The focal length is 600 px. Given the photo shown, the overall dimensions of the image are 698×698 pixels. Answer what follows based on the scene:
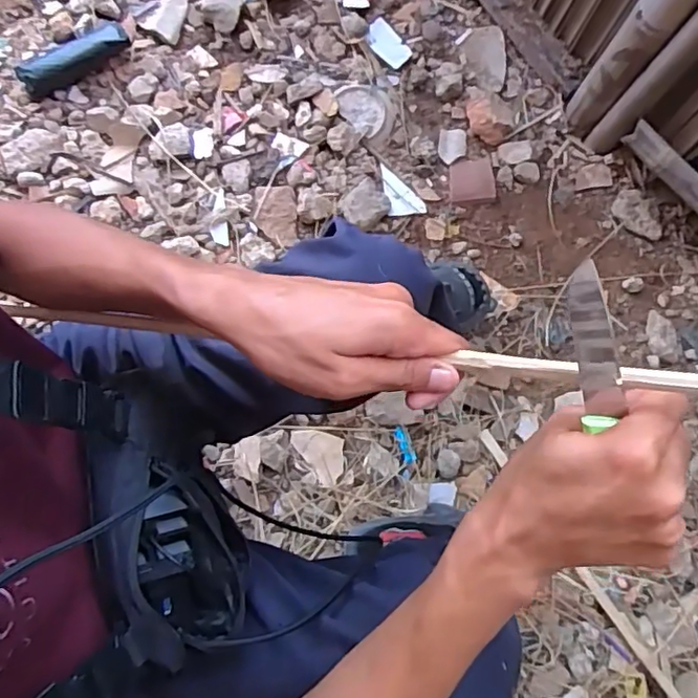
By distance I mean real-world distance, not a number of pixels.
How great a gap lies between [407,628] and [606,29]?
1138mm

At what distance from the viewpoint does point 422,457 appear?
1.04 m

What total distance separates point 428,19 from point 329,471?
0.94m

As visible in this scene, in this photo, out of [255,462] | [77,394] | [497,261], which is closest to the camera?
[77,394]

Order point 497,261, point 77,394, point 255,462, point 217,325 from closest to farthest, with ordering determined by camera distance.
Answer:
point 217,325 → point 77,394 → point 255,462 → point 497,261

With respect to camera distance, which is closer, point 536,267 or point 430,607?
point 430,607

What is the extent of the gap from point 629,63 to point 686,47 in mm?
104

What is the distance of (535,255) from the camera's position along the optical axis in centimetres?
114.4

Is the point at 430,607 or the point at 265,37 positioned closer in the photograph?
the point at 430,607

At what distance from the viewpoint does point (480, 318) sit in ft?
3.47

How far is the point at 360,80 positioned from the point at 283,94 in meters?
0.15

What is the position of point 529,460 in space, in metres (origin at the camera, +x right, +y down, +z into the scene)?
(0.100, 0.062, 0.334)

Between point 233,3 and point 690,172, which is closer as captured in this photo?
point 690,172

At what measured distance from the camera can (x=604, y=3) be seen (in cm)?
108.4

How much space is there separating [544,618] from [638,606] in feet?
0.51

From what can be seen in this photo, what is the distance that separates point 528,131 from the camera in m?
1.20

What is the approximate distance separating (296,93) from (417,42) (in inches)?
11.25

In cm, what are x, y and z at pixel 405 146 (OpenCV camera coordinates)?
(10.8, -38.9, 116.2)

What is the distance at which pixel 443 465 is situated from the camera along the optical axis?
101.4cm

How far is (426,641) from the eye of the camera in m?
0.35

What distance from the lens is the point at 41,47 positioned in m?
1.16

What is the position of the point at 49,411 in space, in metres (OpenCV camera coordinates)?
(-0.191, 0.040, 0.382)

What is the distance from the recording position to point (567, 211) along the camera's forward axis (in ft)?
3.87
